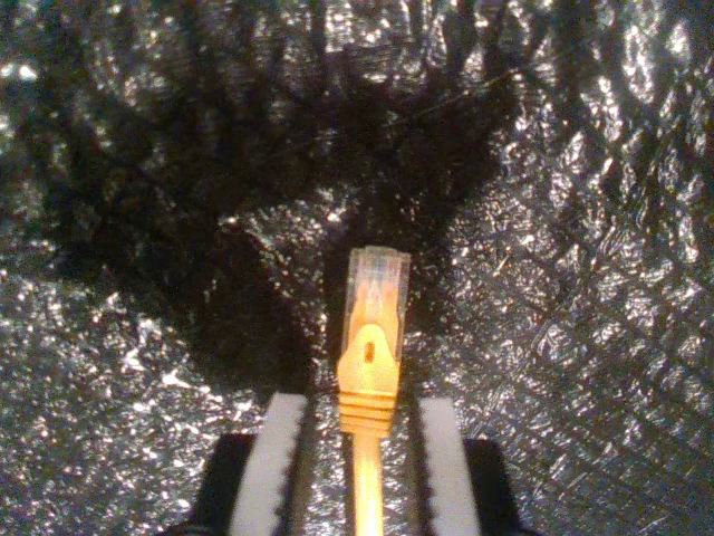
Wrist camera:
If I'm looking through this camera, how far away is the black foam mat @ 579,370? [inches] 6.4 in
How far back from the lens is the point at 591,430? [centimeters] 17.3 cm
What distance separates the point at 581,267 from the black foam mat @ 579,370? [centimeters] 2.9 cm
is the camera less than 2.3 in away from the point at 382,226 no
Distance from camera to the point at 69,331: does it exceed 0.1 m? yes
